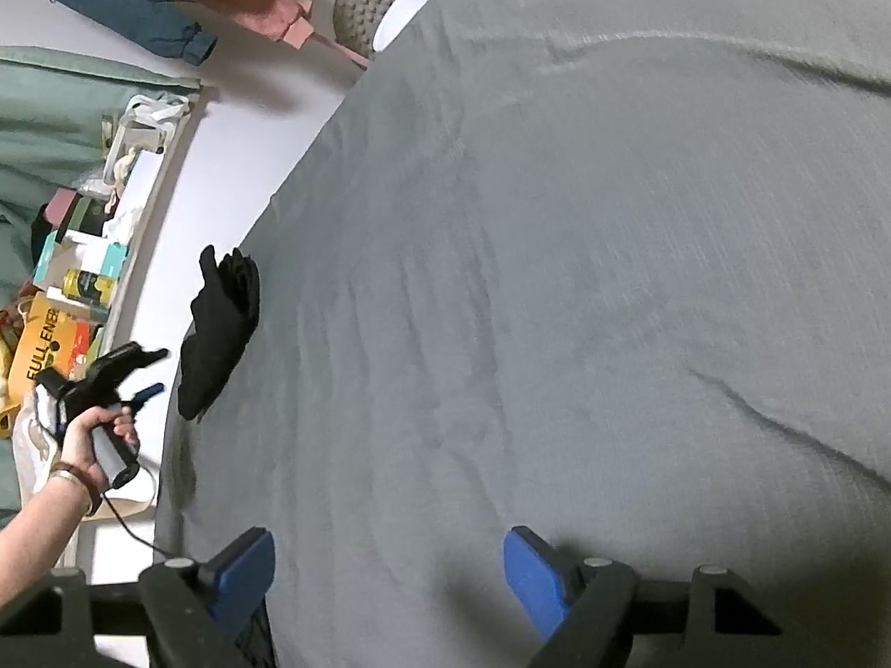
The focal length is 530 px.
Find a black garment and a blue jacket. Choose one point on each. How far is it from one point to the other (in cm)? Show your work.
Black garment: at (224, 311), depth: about 58.5 cm
Blue jacket: at (130, 0), depth: about 75.9 cm
Difference across the image: about 83.4 cm
Depth difference = 75.9 - 58.5 = 17.4 cm
Distance = sqrt(difference across the image^2 + depth difference^2) = sqrt(83.4^2 + 17.4^2) = 85.2 cm
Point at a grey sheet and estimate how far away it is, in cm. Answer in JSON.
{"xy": [609, 264], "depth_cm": 19.6}
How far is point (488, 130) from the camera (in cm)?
27.7
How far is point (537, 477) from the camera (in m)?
0.209
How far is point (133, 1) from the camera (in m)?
0.763
